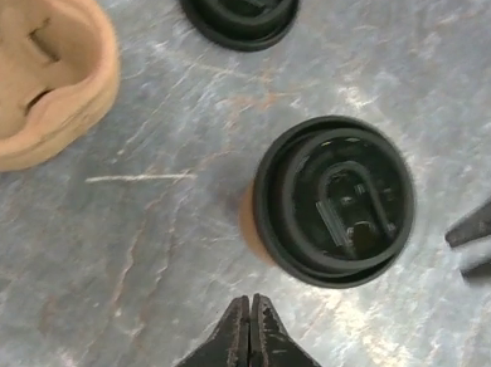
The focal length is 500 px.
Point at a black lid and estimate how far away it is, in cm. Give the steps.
Pixel: (334, 201)
Edges: (312, 284), (353, 120)
Span in the image = sqrt((353 - 312)**2 + (284 - 120)**2) = 169 px
Physical span ~ 8.6 cm
Distance = focal length * physical span / span in the image = 500 * 8.6 / 169 = 25.4 cm
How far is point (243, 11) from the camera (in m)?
0.33
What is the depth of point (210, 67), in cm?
34.0
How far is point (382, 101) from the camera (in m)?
0.38
